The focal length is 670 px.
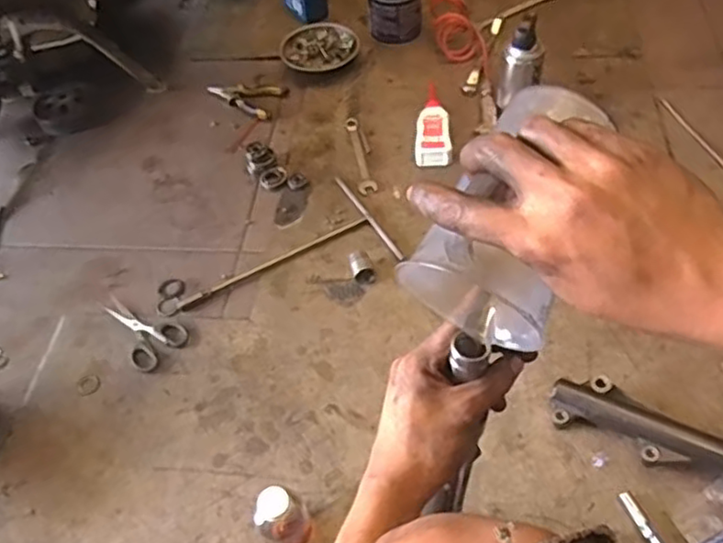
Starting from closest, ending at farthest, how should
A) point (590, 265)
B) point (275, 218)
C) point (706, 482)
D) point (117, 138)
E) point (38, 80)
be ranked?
point (590, 265), point (706, 482), point (275, 218), point (117, 138), point (38, 80)

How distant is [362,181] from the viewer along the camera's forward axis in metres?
1.107

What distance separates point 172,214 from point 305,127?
0.965 feet

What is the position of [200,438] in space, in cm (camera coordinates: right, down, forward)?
(-20.2, 21.0, 83.6)

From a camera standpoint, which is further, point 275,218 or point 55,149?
point 55,149

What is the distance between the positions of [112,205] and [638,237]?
99.1cm

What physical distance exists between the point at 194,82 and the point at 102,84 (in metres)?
0.195

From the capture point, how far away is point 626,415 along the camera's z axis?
774mm

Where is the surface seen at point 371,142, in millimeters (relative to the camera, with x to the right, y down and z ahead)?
(17, -227, 1172)

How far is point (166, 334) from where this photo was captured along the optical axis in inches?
36.77

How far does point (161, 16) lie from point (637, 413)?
1339 millimetres

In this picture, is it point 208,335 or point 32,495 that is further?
point 208,335

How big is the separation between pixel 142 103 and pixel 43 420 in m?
0.680

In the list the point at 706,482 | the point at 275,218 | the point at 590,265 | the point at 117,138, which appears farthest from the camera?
the point at 117,138

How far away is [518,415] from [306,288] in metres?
0.348

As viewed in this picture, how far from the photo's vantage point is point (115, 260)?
3.410 ft

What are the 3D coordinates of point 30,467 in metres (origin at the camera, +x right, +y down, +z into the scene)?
(-0.407, 0.241, 0.821)

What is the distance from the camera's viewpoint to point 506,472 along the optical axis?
77.7 cm

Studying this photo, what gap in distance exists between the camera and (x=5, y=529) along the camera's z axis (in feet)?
2.547

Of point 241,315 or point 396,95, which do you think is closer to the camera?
point 241,315

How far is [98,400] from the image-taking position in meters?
0.872

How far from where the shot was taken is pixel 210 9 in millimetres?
1521

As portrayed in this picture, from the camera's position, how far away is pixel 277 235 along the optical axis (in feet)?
3.423
